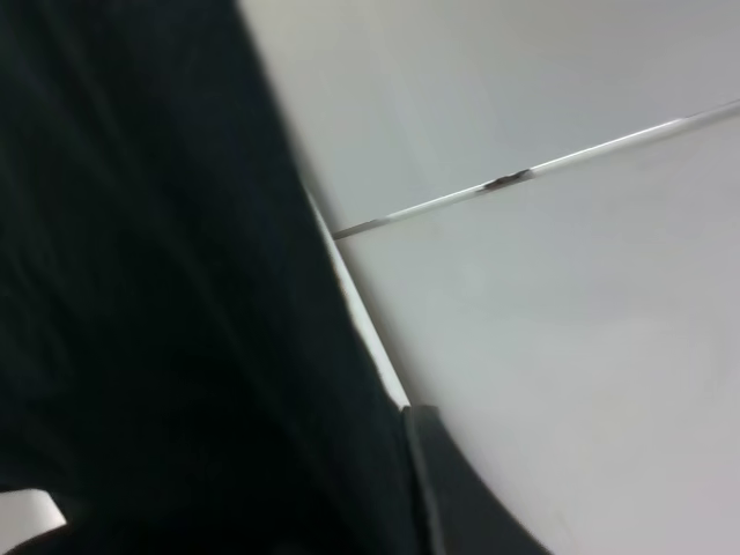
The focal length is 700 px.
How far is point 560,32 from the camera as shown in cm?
46.7

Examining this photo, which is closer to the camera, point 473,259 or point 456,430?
point 473,259

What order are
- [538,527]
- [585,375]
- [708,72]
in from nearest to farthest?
[708,72], [585,375], [538,527]

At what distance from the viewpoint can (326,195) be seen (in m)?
0.67

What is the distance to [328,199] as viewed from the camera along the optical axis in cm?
67.3

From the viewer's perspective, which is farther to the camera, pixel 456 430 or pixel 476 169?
pixel 456 430

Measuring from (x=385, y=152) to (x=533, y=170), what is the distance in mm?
139

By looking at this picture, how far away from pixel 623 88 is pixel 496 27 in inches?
3.87

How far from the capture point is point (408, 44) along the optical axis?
545mm

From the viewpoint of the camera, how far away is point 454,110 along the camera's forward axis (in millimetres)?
545

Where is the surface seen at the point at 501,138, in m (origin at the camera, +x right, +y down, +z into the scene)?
(0.097, -0.105, 0.530)

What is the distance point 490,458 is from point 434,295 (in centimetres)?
17.9

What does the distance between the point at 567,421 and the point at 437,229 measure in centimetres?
20.2

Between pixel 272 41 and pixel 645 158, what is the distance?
1.132ft

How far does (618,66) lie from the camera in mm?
453

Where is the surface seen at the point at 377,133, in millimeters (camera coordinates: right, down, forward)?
(4, -124, 605)

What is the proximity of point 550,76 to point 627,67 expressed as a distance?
0.05 metres

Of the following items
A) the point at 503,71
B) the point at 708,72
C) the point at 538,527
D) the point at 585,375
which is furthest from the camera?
the point at 538,527

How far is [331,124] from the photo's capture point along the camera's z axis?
632 mm

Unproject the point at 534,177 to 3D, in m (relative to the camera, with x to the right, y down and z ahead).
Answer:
(0.121, -0.075, 0.529)

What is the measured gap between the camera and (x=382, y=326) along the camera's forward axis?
2.334 ft

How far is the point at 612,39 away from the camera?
0.45 metres
